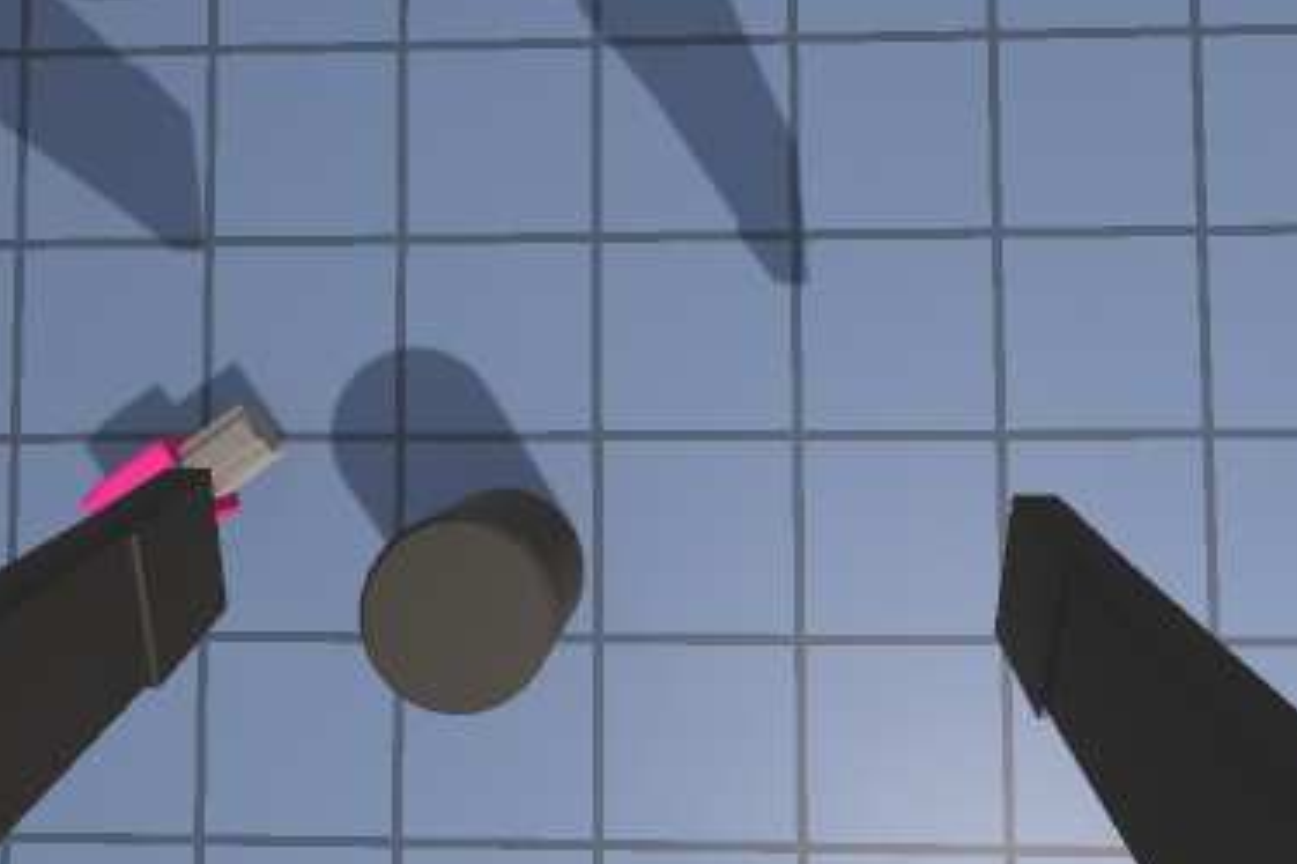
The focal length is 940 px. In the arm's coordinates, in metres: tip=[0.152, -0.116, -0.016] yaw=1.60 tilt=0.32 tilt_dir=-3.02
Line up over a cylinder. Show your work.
Cylinder: at (473, 602)
Going straight down, the gripper lands at: (648, 487)
Error right in the picture: about -0.025 m
Error up in the picture: about -0.014 m
Picture right, in the arm's axes = (cos(yaw), sin(yaw)) = (cos(1.60), sin(1.60)) = (-0.029, 1.000)
Picture up, in the arm's axes = (-sin(yaw), cos(yaw)) = (-1.000, -0.029)
Move = error right * picture right + error up * picture up = -0.025 * (-0.029, 1.000) + (-0.014) * (-1.000, -0.029) = (0.015, -0.025) m
Goal = tip + move = (0.152, -0.116) + (0.015, -0.025) = (0.167, -0.141) m
Length of the move = sqrt(0.015^2 + (-0.025)^2) = 0.029 m
Lined up to begin with (within 0.02 m)? 0.029 >= 0.02, so no
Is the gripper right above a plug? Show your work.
Plug: at (216, 449)
Going straight down, the gripper lands at: (648, 487)
Error right in the picture: about -0.081 m
Error up in the picture: about 0.006 m
Picture right, in the arm's axes = (cos(yaw), sin(yaw)) = (cos(1.60), sin(1.60)) = (-0.029, 1.000)
Picture up, in the arm's axes = (-sin(yaw), cos(yaw)) = (-1.000, -0.029)
Move = error right * picture right + error up * picture up = -0.081 * (-0.029, 1.000) + 0.006 * (-1.000, -0.029) = (-0.004, -0.081) m
Goal = tip + move = (0.152, -0.116) + (-0.004, -0.081) = (0.148, -0.197) m
Length of the move = sqrt((-0.004)^2 + (-0.081)^2) = 0.081 m
Lined up (within 0.02 m)? 0.081 >= 0.02, so no
